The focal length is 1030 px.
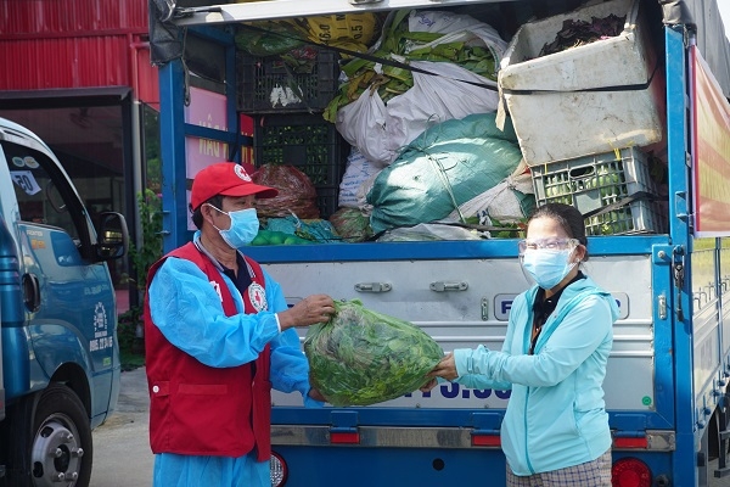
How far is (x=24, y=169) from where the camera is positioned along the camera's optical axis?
5.84m

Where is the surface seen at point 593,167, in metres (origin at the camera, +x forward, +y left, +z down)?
(4.38, -0.97, -0.32)

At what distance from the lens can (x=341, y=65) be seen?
5.20 meters

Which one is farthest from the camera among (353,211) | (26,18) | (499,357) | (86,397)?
(26,18)

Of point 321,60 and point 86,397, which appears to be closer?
point 321,60

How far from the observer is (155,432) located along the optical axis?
3.50 metres

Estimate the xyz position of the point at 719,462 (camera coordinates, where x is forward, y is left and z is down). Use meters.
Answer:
(5.67, -1.96, 1.21)

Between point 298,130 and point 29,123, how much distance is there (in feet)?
31.2

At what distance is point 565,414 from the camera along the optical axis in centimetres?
328

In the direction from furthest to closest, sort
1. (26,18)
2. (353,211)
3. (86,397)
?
(26,18) → (86,397) → (353,211)

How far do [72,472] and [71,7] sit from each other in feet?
29.4

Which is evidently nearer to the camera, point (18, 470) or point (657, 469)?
point (657, 469)

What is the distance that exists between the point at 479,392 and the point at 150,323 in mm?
1439

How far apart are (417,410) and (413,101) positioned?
1549 millimetres

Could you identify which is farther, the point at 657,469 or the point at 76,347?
the point at 76,347

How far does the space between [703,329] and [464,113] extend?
149 cm

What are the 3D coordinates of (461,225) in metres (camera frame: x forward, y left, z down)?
(4.58, -0.43, -0.08)

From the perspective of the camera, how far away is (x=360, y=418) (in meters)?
4.26

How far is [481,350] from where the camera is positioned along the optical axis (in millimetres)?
3408

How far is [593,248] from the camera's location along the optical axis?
405 centimetres

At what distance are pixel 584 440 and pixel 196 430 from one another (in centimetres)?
127

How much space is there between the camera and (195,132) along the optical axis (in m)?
4.81

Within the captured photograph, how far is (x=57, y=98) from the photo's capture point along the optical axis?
13.4 metres
